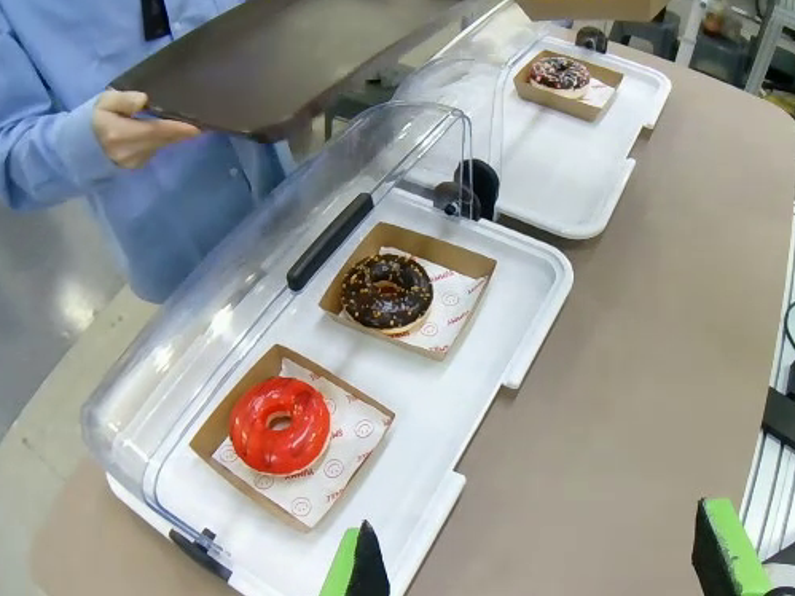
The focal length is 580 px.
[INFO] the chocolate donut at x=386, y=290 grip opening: 0.090 meters
